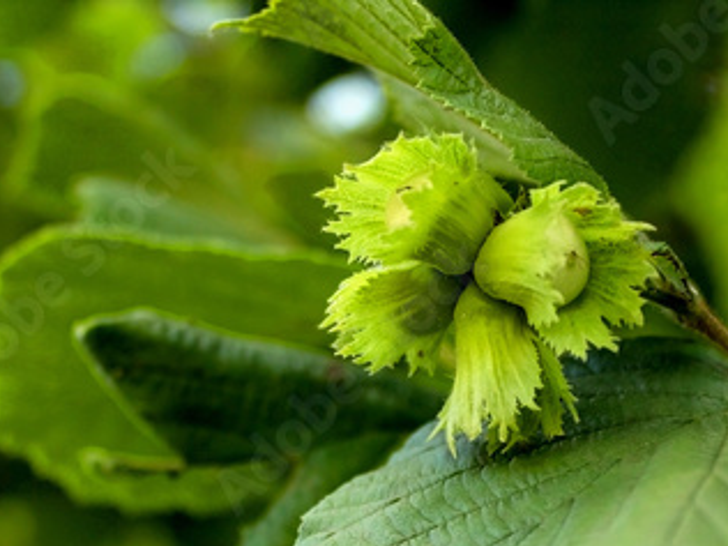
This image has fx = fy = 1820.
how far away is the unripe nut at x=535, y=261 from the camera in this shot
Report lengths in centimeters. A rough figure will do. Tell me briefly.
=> Looks like 26cm.
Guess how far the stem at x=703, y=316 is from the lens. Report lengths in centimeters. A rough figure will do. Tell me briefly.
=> Somewhere near 28cm.
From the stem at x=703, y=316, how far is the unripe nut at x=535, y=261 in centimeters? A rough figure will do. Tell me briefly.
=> approx 3cm
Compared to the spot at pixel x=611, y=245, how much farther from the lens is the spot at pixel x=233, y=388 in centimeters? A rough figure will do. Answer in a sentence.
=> I'd say 10cm.
